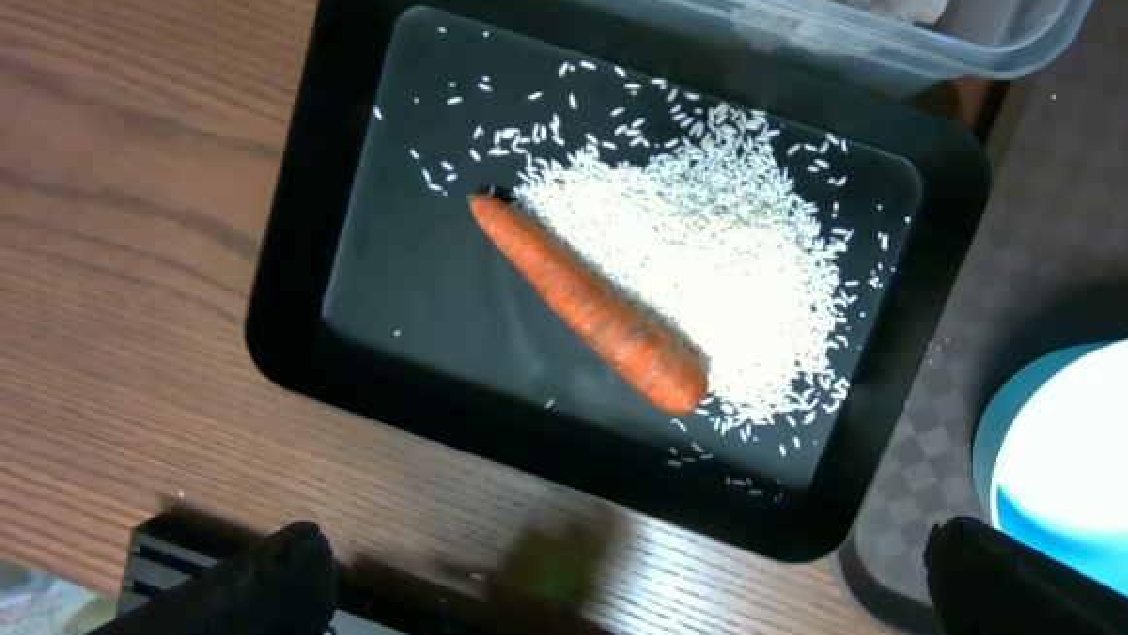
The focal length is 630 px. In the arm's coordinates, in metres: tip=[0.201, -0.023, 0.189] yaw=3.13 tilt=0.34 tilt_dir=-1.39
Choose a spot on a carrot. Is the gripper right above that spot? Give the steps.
Carrot: at (631, 340)
Where the gripper would land: (651, 363)
Gap right in the picture ≈ -0.009 m
Gap up in the picture ≈ 0.010 m
Picture right, in the arm's axes = (cos(yaw), sin(yaw)) = (cos(3.13), sin(3.13)) = (-1.000, 0.012)
Picture up, in the arm's axes = (-sin(yaw), cos(yaw)) = (-0.012, -1.000)
Move = gap right × picture right + gap up × picture up = -0.009 × (-1.000, 0.012) + 0.010 × (-0.012, -1.000) = (0.009, -0.010) m
New position = tip + move = (0.201, -0.023) + (0.009, -0.010) = (0.210, -0.033) m
Length of the move = √(0.009² + (-0.010)²) = 0.013 m
Lined up (within 0.02 m)? 0.013 < 0.02, so yes
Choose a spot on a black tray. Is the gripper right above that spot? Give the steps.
Black tray: at (433, 379)
Where the gripper would land: (651, 363)
Gap right in the picture ≈ -0.106 m
Gap up in the picture ≈ -0.015 m
Picture right, in the arm's axes = (cos(yaw), sin(yaw)) = (cos(3.13), sin(3.13)) = (-1.000, 0.012)
Picture up, in the arm's axes = (-sin(yaw), cos(yaw)) = (-0.012, -1.000)
Move = gap right × picture right + gap up × picture up = -0.106 × (-1.000, 0.012) + (-0.015) × (-0.012, -1.000) = (0.106, 0.014) m
New position = tip + move = (0.201, -0.023) + (0.106, 0.014) = (0.307, -0.009) m
Length of the move = √(0.106² + 0.014²) = 0.107 m
Lined up (within 0.02 m)? 0.107 ≥ 0.02, so no
